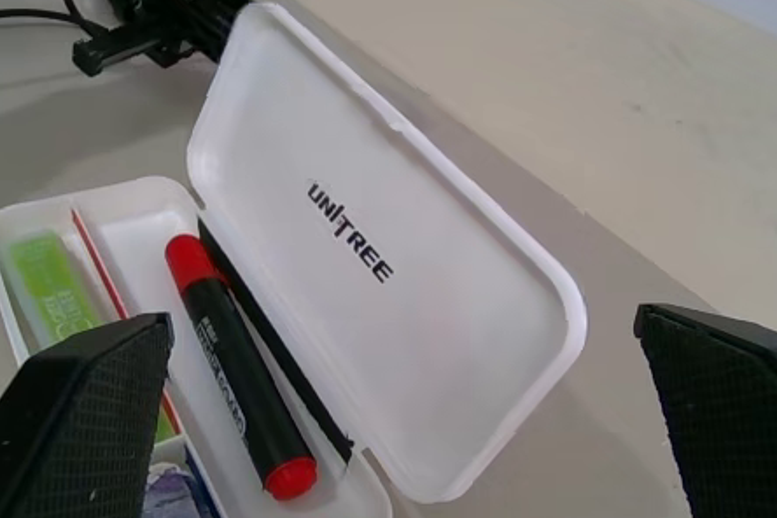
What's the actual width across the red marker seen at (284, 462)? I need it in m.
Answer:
0.017 m
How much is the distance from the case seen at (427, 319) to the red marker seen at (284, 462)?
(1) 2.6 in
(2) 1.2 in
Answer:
(1)
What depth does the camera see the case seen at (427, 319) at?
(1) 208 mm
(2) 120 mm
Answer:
(1)
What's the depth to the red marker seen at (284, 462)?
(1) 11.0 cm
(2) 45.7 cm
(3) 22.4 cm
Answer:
(3)
